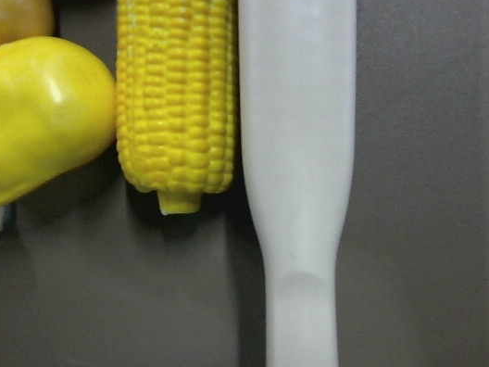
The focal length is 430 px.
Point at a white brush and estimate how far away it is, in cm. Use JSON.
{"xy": [298, 151], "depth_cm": 13.1}
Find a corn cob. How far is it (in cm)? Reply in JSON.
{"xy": [177, 87], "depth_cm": 15.8}
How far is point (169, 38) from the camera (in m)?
0.156
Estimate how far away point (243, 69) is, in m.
0.139
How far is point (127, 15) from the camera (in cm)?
16.0
